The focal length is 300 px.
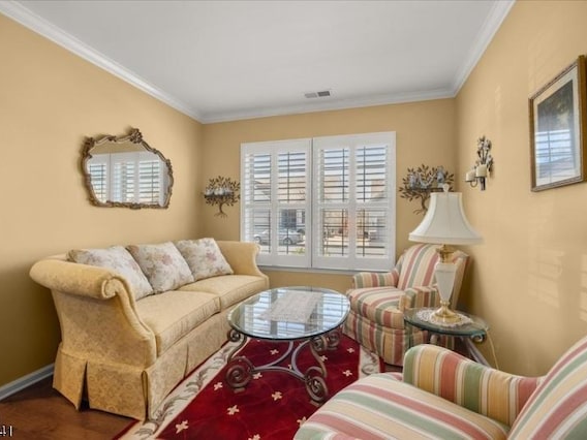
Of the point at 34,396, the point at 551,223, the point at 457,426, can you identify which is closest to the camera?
the point at 457,426

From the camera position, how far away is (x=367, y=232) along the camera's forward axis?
3657 mm

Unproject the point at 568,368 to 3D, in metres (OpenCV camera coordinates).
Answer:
(0.76, 0.41, 0.86)

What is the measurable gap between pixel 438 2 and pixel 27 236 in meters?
3.30

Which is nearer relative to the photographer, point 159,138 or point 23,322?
point 23,322

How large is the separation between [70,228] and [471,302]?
3.59 meters

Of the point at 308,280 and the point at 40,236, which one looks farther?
the point at 308,280

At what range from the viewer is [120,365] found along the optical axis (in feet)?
6.08

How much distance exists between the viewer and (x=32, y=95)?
2.19m

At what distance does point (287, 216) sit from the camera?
3.94 meters

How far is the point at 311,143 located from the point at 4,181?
2.92 metres

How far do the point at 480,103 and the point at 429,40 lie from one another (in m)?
0.68

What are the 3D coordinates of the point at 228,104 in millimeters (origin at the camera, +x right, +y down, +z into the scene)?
(-825, -1466, 3835)

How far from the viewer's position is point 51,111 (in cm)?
232

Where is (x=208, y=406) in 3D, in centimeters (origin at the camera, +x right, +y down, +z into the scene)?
(-55, 119, 192)

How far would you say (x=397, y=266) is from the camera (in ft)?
11.0

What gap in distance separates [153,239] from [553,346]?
348 centimetres

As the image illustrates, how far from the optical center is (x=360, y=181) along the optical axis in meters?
3.67

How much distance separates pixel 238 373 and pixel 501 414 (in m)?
1.56

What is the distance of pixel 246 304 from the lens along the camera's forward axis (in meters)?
2.49

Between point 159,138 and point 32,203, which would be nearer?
point 32,203

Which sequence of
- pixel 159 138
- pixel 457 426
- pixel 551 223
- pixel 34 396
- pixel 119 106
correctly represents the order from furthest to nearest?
pixel 159 138 > pixel 119 106 > pixel 34 396 > pixel 551 223 > pixel 457 426

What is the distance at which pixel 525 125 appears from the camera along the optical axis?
1828mm
